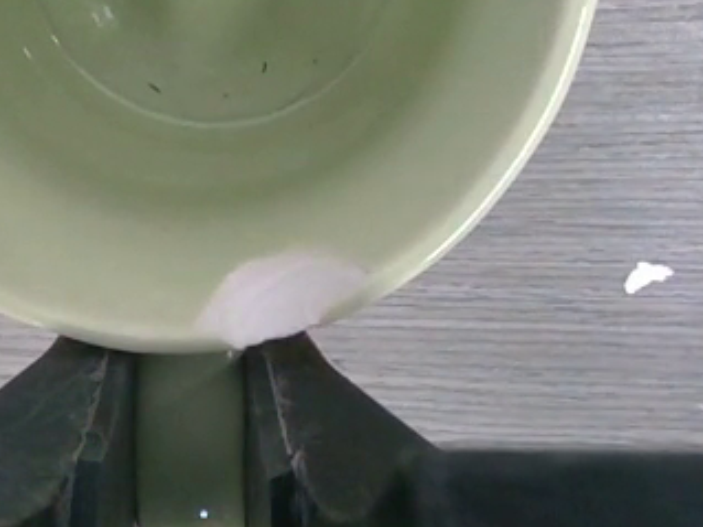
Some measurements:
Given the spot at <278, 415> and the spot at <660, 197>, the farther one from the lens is the spot at <660, 197>.
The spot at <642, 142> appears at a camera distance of 0.215 meters.
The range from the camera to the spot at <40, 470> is 0.078 meters.
